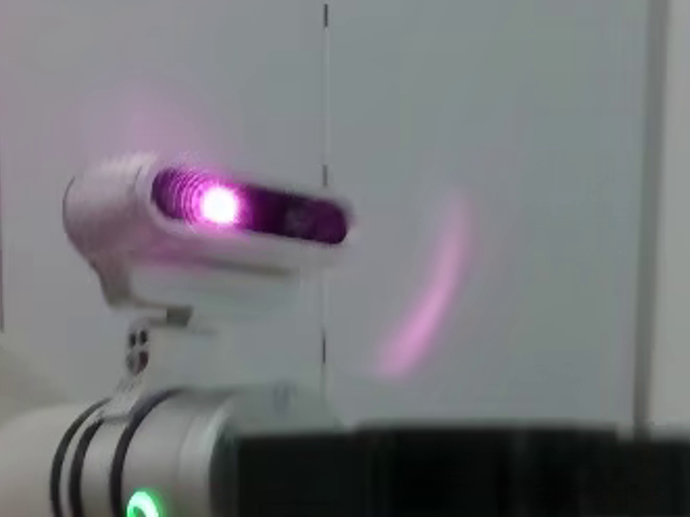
(1) What's the 3D distance pixel (445, 117) to pixel (347, 192)? Use cm. Reply in plain English.
Solution: The distance is about 14cm.
(2) Checking: how far is pixel (445, 117) from my camera right now? Use cm. Reply in plain English.
Solution: Looks like 139cm.
(3) I'd like the distance from the camera to pixel (184, 40). Use cm. Reply in plain English.
Solution: About 139cm from the camera.
